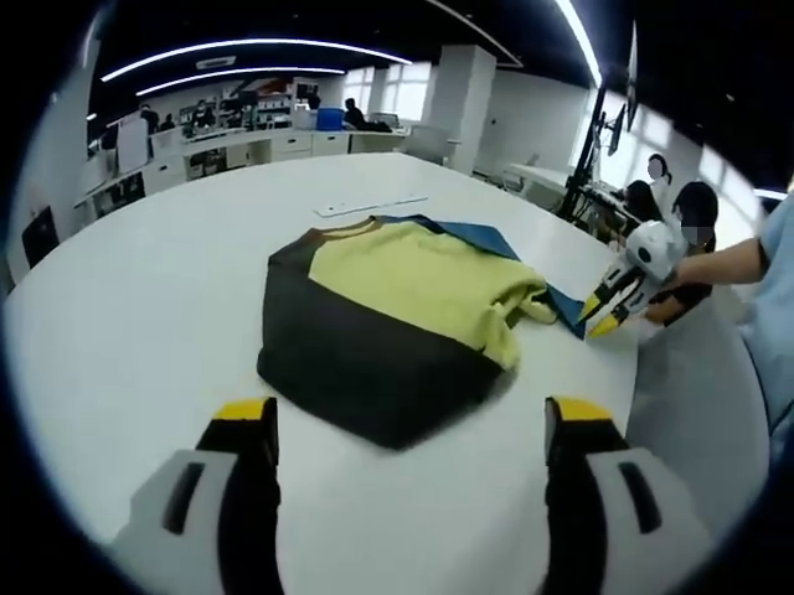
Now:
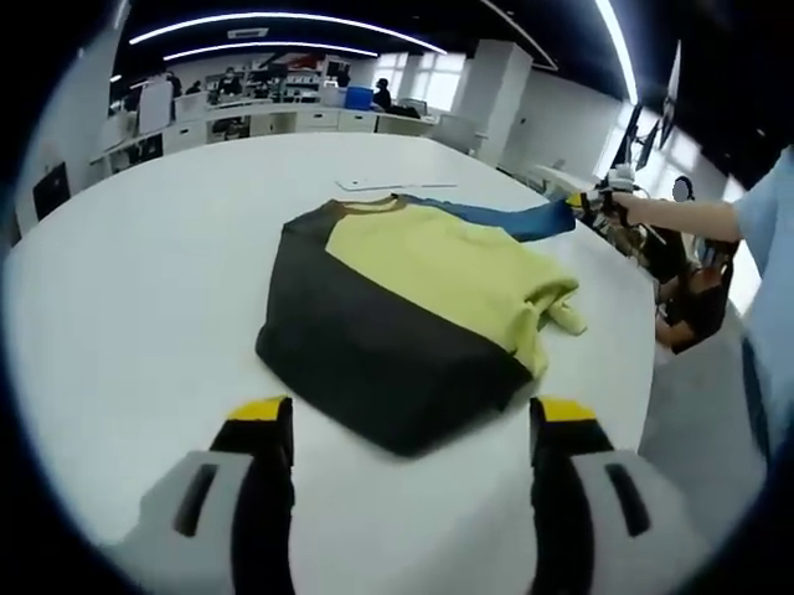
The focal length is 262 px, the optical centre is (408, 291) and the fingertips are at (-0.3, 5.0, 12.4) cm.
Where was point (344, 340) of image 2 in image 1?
[331, 354]
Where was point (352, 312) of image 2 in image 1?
[338, 330]
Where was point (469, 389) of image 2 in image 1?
[444, 385]
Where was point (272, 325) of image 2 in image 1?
[268, 348]
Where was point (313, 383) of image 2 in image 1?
[310, 394]
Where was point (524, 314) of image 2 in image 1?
[488, 314]
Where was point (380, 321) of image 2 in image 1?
[361, 335]
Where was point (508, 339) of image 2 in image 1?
[475, 338]
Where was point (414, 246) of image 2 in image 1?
[389, 263]
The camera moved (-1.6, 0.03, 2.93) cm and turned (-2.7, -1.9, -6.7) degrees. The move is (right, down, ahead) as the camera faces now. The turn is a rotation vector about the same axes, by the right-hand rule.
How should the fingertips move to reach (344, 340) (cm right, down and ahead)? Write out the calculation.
Match in image 1: (331, 354)
Lens distortion: small
With the camera's turn undone = (331, 354) rotated by (2.7, 1.9, 6.7) degrees = (335, 332)
Disparity in x = 335 - 344 = -9 px, too small to triangulate
Estimated depth ≈ 18.7 cm
Right of the camera ≈ -4.7 cm
Down from the camera ≈ 3.6 cm
Offset = (right, down, depth) - fingertips = (-4.7, 3.6, 18.7) - (-0.3, 5.0, 12.4) = (-4.4, -1.4, 6.3) cm
Between the fingers? no
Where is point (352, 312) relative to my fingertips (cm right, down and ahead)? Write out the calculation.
Match in image 1: (338, 330)
Lens distortion: small
With the camera's turn undone = (338, 330) rotated by (2.7, 1.9, 6.7) degrees = (344, 309)
Disparity in x = 344 - 352 = -8 px, too small to triangulate
Estimated depth ≈ 21.0 cm
Right of the camera = (x - centre x) · depth / focal length = (352 - 408) · 21.0 / 262 = -4.5 cm
Down from the camera = (y - centre y) · depth / focal length = (312 - 291) · 21.0 / 262 = 1.7 cm
Offset = (right, down, depth) - fingertips = (-4.5, 1.7, 21.0) - (-0.3, 5.0, 12.4) = (-4.2, -3.3, 8.6) cm
Between the fingers? no
